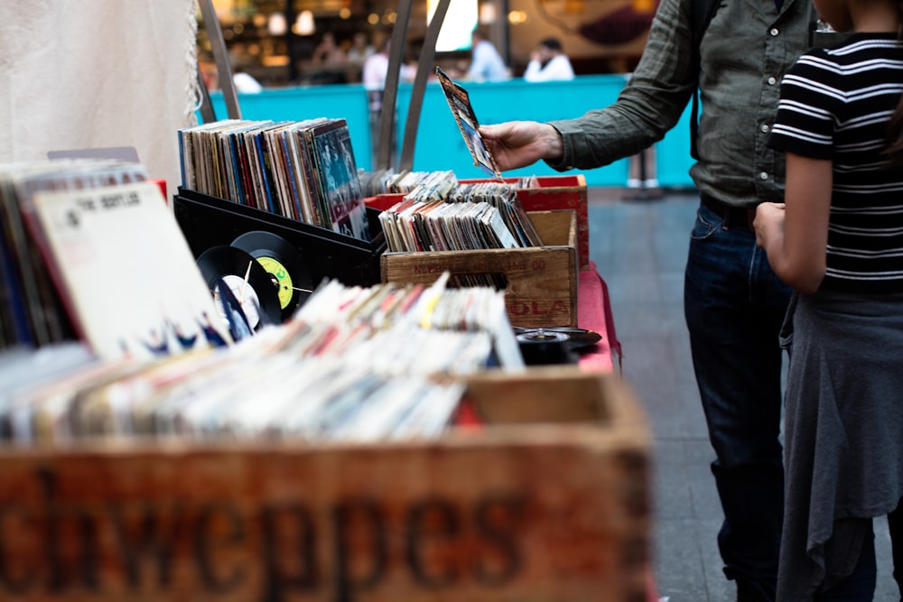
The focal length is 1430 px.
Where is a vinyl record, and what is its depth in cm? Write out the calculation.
Position in the image: (280, 267)
Opposite edges: (253, 230), (303, 303)
Apparent size = √((303 − 253)² + (303 − 230)²) = 88 px
True size ≈ 13.7 cm
Depth = focal length × true size / apparent size = 1430 × 13.7 / 88 = 222.6 cm
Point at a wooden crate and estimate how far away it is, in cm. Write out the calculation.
Position in the image: (536, 202)
Opposite edges: (367, 199), (587, 209)
Apparent size = √((587 − 367)² + (209 − 199)²) = 220 px
True size ≈ 41.2 cm
Depth = focal length × true size / apparent size = 1430 × 41.2 / 220 = 267.8 cm
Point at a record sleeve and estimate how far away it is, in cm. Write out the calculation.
Position in the image: (468, 125)
Opposite edges: (437, 67), (503, 180)
Apparent size = √((503 − 437)² + (180 − 67)²) = 131 px
True size ≈ 20.4 cm
Depth = focal length × true size / apparent size = 1430 × 20.4 / 131 = 222.7 cm
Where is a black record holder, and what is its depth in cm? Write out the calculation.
Position in the image: (302, 236)
Opposite edges: (174, 210), (378, 261)
Apparent size = √((378 − 174)² + (261 − 210)²) = 210 px
True size ≈ 32.6 cm
Depth = focal length × true size / apparent size = 1430 × 32.6 / 210 = 222.0 cm
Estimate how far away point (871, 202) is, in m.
1.995
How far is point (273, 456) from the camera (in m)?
1.340
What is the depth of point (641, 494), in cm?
133.3
